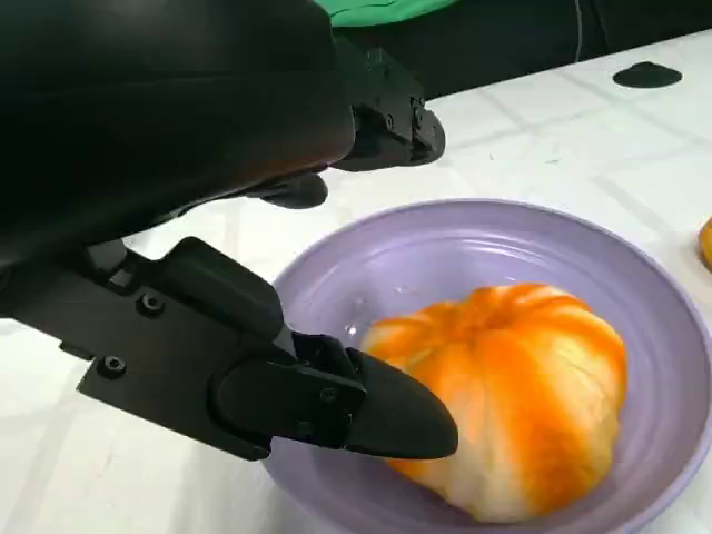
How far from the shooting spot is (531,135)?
0.373 metres

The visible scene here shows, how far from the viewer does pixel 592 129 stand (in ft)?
1.184

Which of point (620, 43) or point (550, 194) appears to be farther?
point (620, 43)

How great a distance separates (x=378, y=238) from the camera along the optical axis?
0.880 ft

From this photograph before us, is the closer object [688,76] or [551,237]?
[551,237]

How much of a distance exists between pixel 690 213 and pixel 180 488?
0.318m

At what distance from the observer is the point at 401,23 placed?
1.473 ft

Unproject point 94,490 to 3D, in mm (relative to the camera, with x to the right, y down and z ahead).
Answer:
(-123, 102, 198)

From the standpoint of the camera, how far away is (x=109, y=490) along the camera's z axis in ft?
0.647

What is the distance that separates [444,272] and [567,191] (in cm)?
12.1

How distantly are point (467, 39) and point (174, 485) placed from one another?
0.484 metres

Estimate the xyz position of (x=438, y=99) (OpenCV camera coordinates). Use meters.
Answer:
(0.083, -0.184, 0.474)

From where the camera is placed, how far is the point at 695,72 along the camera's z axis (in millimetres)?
406

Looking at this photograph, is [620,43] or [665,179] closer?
[665,179]

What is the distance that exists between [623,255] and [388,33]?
0.351 meters

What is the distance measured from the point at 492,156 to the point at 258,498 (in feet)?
0.981

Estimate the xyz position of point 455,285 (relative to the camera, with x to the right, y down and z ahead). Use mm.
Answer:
(52, 9, 245)

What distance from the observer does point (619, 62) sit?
1.500 ft

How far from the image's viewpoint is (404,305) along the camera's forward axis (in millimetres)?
241

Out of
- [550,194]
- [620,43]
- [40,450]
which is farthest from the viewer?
[620,43]

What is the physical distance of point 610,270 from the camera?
21.3 centimetres

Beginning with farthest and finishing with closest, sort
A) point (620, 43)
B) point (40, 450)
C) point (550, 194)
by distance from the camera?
point (620, 43)
point (550, 194)
point (40, 450)

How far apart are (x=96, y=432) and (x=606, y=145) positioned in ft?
1.283
